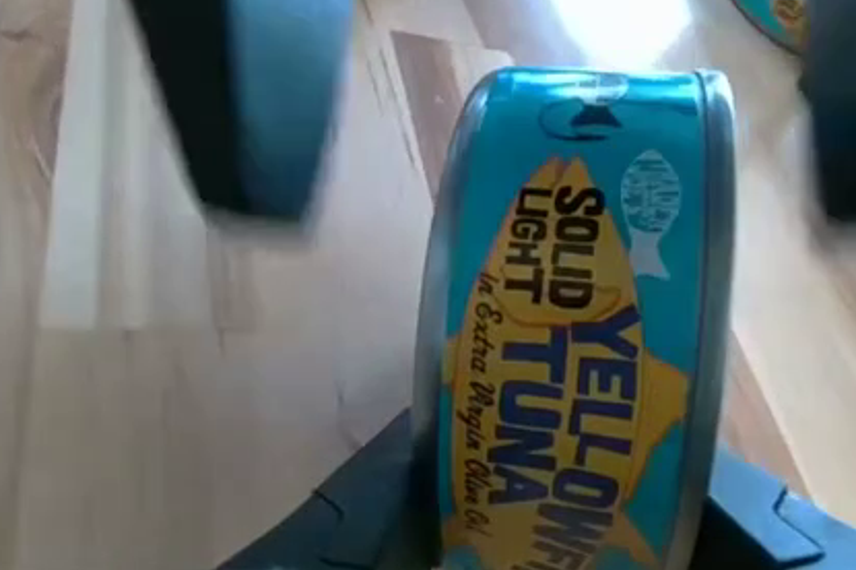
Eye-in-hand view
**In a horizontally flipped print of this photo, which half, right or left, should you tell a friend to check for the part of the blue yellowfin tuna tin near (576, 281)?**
left

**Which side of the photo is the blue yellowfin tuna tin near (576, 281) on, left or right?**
right

